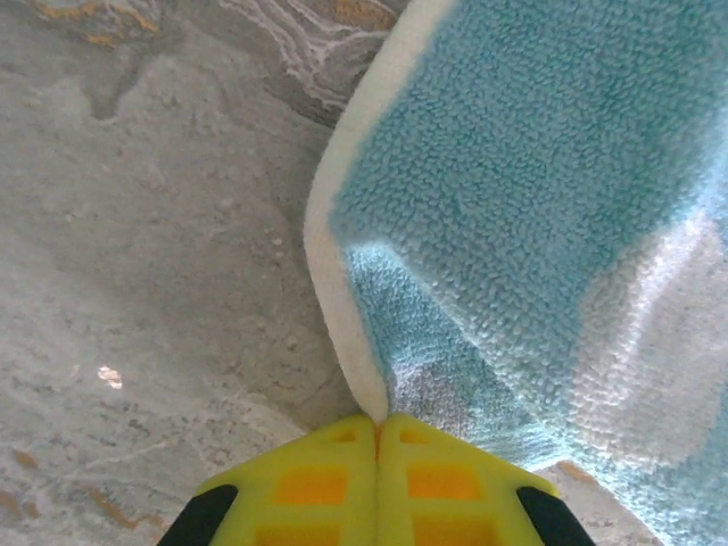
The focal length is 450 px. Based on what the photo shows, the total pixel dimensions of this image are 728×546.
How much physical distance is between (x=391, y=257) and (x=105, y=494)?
0.071 metres

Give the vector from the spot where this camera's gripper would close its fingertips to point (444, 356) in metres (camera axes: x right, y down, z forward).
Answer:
(0.013, -0.020, -0.010)

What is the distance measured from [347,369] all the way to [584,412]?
0.138 feet

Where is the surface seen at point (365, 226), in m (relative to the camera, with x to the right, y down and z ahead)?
(-0.001, -0.007, 0.070)

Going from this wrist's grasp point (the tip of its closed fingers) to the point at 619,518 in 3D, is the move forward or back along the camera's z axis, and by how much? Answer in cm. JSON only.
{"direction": "forward", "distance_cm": 2.8}

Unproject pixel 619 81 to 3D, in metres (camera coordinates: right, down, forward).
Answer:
(0.039, -0.030, 0.069)

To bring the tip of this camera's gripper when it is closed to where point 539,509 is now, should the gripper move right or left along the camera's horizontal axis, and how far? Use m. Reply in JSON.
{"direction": "right", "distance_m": 0.021}

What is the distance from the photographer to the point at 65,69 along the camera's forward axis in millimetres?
65

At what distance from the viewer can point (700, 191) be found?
0.071m

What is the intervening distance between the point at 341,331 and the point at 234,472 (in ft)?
0.093

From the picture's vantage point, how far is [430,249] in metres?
0.070

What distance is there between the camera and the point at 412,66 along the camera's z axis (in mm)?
69

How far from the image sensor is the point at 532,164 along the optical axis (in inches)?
2.76

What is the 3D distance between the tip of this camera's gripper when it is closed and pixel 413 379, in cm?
1.8

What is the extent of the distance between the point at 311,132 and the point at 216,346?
0.042m

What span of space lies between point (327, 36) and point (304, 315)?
4.8cm

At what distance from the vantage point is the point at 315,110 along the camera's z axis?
0.075m

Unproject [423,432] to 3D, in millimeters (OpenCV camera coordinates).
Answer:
(10, 29, 81)

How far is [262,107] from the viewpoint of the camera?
7.3 cm

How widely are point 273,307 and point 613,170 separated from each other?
62mm

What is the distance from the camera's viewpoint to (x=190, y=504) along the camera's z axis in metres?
0.059

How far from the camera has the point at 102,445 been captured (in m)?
0.081
